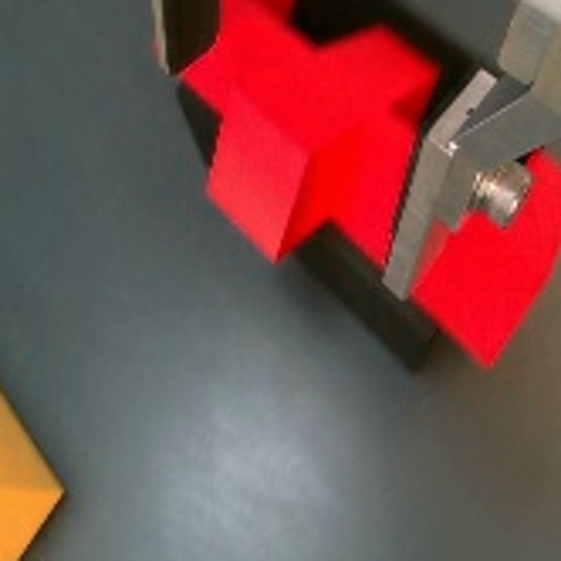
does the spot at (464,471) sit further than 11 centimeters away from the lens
yes

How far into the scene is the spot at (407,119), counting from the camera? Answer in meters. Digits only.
0.203

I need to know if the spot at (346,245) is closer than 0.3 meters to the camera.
yes

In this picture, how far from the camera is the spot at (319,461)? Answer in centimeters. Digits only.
21.8

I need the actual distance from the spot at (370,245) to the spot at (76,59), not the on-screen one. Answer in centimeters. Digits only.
19.1

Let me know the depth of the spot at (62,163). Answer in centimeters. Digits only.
26.6

